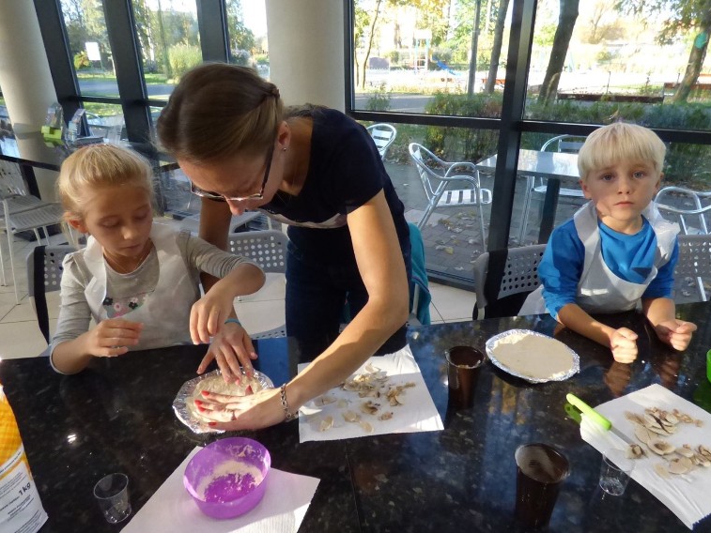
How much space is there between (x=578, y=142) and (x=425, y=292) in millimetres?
1605

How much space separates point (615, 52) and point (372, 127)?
145 centimetres

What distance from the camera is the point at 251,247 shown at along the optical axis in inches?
63.1

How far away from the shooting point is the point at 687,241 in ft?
5.27

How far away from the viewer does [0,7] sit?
3877 millimetres

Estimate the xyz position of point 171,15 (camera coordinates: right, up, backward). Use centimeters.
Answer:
(-147, 200, -367)

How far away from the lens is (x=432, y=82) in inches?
110

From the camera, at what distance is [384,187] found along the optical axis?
1.20 meters

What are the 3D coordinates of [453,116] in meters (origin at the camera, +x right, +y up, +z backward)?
(0.58, 0.89, -2.73)

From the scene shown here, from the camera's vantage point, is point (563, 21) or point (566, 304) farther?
point (563, 21)

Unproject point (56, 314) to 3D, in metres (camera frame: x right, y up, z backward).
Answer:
(-1.78, -0.29, -2.73)

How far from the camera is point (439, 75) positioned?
277 cm

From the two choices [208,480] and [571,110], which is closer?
[208,480]

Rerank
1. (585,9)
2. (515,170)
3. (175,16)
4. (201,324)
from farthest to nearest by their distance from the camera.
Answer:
1. (175,16)
2. (515,170)
3. (585,9)
4. (201,324)

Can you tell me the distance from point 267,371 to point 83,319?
21.3 inches

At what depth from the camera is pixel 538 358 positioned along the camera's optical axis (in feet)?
3.37

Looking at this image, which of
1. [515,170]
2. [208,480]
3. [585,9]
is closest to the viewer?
[208,480]

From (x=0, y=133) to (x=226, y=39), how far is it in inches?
82.8

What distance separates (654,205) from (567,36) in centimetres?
135

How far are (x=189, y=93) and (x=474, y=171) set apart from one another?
2378 mm

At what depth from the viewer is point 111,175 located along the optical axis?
3.84 ft

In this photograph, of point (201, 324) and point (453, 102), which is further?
point (453, 102)

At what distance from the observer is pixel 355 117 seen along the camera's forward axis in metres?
3.05
